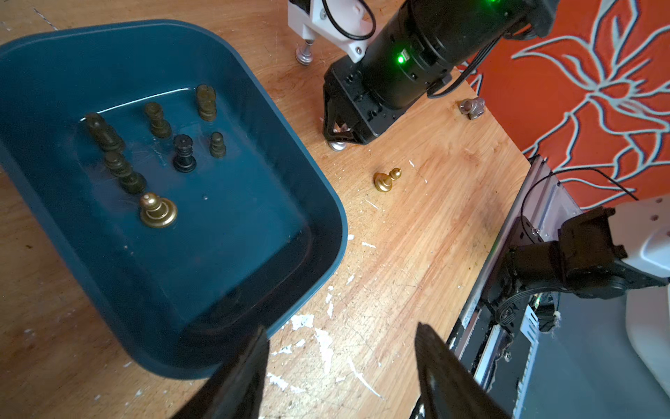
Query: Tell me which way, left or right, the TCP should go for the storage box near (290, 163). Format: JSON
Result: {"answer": "left"}
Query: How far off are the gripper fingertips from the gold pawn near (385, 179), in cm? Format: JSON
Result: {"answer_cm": 23.3}
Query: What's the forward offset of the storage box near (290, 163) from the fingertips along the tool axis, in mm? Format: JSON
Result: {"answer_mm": 159}
